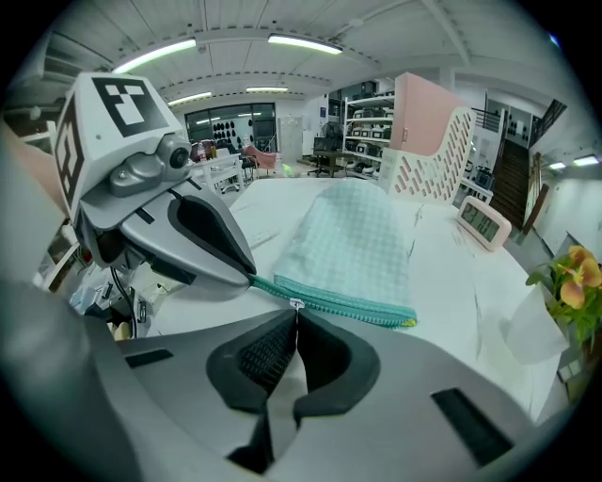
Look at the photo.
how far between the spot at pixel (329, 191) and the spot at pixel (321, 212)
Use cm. 3.8
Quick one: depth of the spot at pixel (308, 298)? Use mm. 123
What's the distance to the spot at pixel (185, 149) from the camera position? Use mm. 82
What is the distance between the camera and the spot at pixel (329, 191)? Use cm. 19.6
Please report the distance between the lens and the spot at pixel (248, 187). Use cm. 40.9
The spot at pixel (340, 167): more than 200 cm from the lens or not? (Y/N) Y
